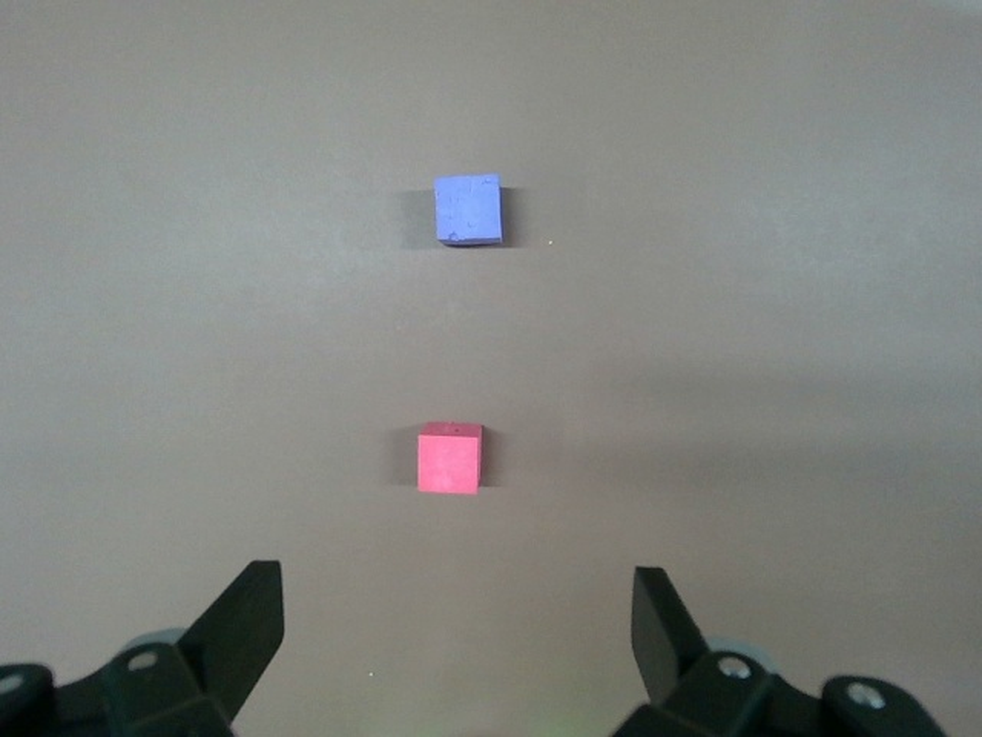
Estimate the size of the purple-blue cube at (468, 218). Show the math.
Real size ≈ 6.5 cm
Opposite edges: (467, 176), (470, 247)
Size in the image = √((470 - 467)² + (247 - 176)²) = 71 px
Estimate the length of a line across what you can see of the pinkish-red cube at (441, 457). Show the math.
Real size ≈ 6.4 cm
Opposite edges: (418, 456), (483, 459)
Size in the image = √((483 - 418)² + (459 - 456)²) = 65 px
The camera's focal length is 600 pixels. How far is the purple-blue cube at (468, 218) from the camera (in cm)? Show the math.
Depth = focal length · real size / size in the image = 600 · 6.5 / 71 = 54.9 cm
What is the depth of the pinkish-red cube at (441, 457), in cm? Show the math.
Depth = focal length · real size / size in the image = 600 · 6.4 / 65 = 59.1 cm
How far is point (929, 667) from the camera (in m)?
0.667
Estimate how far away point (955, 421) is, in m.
0.631
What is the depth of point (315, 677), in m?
0.695
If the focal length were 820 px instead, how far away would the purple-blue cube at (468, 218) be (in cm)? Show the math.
Depth = focal length · real size / size in the image = 820 · 6.5 / 71 = 75.1 cm
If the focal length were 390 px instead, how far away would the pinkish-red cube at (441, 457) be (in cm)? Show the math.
Depth = focal length · real size / size in the image = 390 · 6.4 / 65 = 38.4 cm
